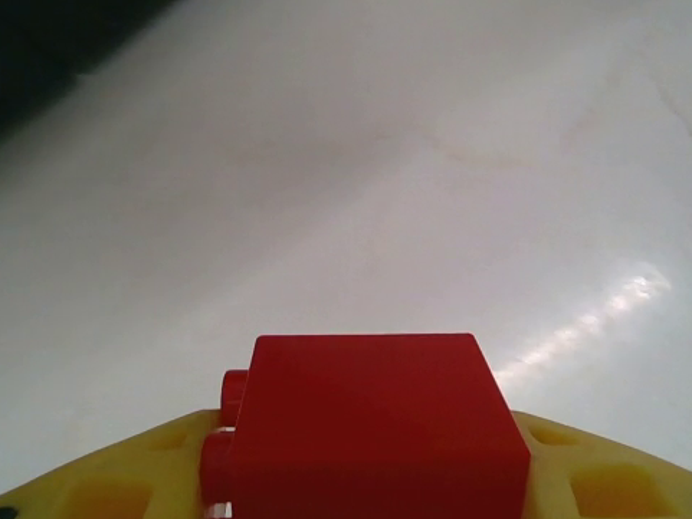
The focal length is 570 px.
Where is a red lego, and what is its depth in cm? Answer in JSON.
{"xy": [373, 457], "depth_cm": 6.9}
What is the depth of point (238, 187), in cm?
18.3
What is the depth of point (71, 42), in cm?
14.0
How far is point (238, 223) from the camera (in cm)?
18.5
